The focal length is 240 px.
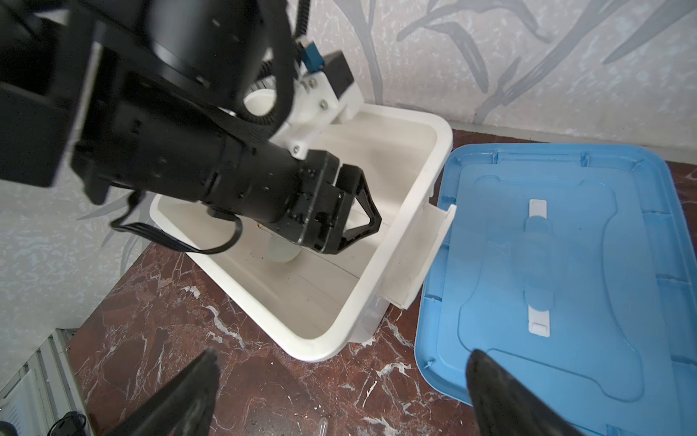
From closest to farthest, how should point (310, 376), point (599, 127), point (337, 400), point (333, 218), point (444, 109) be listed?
point (333, 218)
point (337, 400)
point (310, 376)
point (599, 127)
point (444, 109)

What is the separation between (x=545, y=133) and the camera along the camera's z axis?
15.80 inches

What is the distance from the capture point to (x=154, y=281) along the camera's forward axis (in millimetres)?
512

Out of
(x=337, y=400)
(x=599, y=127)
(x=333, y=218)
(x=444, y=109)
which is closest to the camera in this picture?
(x=333, y=218)

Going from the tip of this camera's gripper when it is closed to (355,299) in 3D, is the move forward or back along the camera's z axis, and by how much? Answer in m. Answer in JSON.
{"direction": "forward", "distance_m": 0.087}

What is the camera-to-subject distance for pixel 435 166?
0.700 feet

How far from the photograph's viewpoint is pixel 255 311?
0.204 metres

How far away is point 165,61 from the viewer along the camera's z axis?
104mm

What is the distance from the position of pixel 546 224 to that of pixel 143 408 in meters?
0.409

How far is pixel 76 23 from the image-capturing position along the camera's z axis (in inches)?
3.42

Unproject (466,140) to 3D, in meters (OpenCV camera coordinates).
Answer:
(0.219, -0.127, 0.422)

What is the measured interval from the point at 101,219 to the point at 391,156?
64.7cm

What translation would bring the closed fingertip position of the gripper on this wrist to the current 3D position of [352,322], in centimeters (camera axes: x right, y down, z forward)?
(1.0, 1.8, 7.9)

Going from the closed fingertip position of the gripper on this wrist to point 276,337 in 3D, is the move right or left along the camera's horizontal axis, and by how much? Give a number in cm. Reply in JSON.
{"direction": "left", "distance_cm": 4.7}

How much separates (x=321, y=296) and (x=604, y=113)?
1.547 feet

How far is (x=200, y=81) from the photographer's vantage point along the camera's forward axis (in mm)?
110

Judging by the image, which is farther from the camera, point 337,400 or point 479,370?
point 337,400

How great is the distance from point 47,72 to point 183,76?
1.69 inches

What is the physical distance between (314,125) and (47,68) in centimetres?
13.3

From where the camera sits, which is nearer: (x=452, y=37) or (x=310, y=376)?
(x=310, y=376)

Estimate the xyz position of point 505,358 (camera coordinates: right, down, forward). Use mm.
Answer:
(181, 141, 266)

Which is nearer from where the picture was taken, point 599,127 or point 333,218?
point 333,218

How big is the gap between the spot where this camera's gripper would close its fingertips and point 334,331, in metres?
0.084

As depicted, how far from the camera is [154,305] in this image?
482 mm

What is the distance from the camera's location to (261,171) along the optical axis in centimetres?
16.3

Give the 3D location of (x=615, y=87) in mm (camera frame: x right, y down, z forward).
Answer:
(359, -160, 318)

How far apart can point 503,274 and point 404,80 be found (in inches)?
14.32
